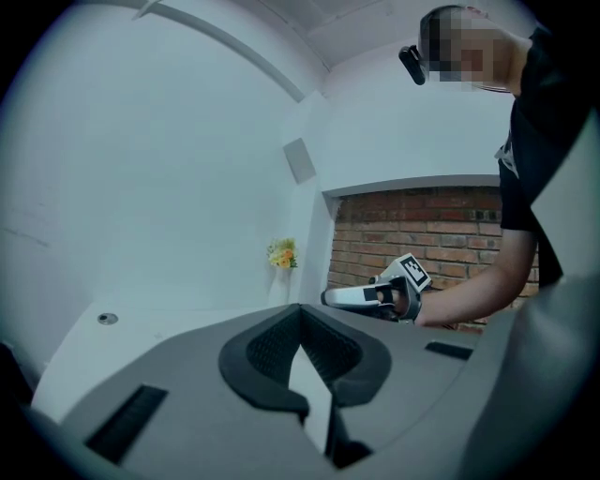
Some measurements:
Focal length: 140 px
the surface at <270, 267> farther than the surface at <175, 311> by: 30 cm
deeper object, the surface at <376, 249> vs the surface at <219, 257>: The surface at <376, 249>
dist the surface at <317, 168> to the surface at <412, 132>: 50 cm
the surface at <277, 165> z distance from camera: 70 cm
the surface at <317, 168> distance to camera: 70 cm
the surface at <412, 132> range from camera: 44 cm
